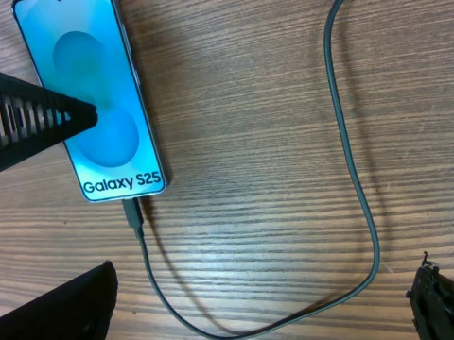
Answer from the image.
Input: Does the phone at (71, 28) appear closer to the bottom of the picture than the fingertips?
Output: no
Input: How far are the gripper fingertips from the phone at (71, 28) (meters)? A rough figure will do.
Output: roughly 0.21 meters
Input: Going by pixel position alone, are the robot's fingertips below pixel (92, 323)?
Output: no
